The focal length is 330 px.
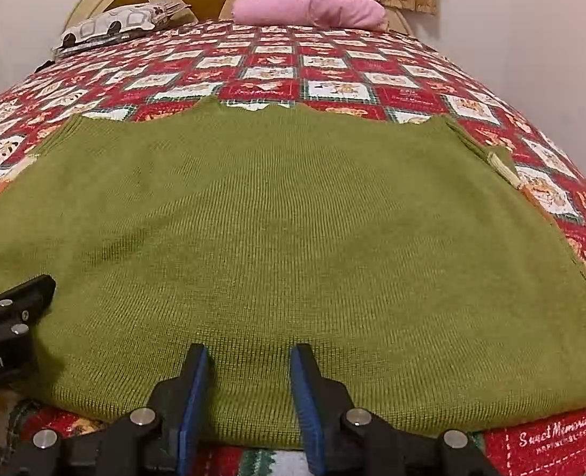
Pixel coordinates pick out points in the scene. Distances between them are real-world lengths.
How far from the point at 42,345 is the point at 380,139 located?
259 mm

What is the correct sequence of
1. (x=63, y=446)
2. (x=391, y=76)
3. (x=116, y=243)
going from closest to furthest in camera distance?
(x=63, y=446), (x=116, y=243), (x=391, y=76)

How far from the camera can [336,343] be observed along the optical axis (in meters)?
0.121

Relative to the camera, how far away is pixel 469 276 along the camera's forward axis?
147 millimetres

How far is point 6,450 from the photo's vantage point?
7.4 cm

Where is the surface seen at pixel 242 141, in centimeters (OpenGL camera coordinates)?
(-3.6, 7.3, -23.9)

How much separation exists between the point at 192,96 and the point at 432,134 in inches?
10.61

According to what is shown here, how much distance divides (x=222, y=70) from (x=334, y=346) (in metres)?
0.488

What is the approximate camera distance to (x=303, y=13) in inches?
36.81

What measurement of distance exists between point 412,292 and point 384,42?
898 mm

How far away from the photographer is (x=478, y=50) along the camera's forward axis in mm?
1403

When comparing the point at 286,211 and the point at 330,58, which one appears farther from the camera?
the point at 330,58

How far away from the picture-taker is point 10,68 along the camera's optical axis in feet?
4.214

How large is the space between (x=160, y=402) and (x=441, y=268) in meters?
0.134

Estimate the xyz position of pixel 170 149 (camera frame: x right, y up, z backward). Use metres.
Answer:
(-0.089, 0.068, -0.229)

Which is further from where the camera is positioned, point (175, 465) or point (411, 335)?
point (411, 335)

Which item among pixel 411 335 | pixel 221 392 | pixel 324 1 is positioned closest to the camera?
pixel 221 392

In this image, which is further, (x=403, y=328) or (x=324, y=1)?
(x=324, y=1)

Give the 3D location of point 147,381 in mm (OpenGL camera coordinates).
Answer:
(-52, -52, -103)

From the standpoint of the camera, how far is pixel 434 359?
117 millimetres

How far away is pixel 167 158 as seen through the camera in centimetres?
21.8

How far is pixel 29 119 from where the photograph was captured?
392 millimetres

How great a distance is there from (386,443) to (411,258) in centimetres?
10.2
